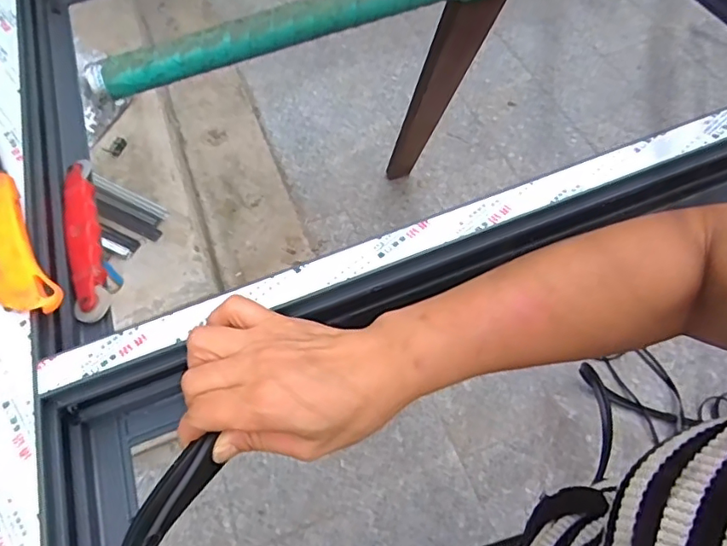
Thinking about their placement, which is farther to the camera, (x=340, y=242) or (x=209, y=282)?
(x=340, y=242)

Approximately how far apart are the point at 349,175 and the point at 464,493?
1.092 meters

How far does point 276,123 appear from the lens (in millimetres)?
2089

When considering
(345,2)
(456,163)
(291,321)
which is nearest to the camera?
(291,321)

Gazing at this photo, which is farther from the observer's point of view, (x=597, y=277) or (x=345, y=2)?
(x=345, y=2)

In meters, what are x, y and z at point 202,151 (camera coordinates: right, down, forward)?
(-0.589, -0.444, 2.010)

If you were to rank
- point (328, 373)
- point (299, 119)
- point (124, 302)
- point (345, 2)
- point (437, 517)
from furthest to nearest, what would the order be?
1. point (299, 119)
2. point (124, 302)
3. point (437, 517)
4. point (345, 2)
5. point (328, 373)

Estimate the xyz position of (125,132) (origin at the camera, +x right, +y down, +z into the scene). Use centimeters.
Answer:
(-86.3, -50.9, 199.8)

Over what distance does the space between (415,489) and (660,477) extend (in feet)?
3.806

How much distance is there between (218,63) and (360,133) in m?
1.342

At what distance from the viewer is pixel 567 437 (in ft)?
4.625

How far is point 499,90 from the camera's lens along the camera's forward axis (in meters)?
2.086

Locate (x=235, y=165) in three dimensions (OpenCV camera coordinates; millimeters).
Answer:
(-451, -380, 1939)

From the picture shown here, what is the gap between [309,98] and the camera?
84.87 inches

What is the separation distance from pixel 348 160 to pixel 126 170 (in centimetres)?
76.2

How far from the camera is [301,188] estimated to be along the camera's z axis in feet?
6.153

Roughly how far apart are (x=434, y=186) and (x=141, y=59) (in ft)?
4.132

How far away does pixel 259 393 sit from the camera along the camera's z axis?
29.8cm

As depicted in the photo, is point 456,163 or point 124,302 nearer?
point 124,302

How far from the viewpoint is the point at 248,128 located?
6.800 ft

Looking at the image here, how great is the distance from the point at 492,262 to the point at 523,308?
0.298 feet

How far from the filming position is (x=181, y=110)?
84.90 inches

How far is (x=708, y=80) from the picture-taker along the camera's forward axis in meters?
2.006
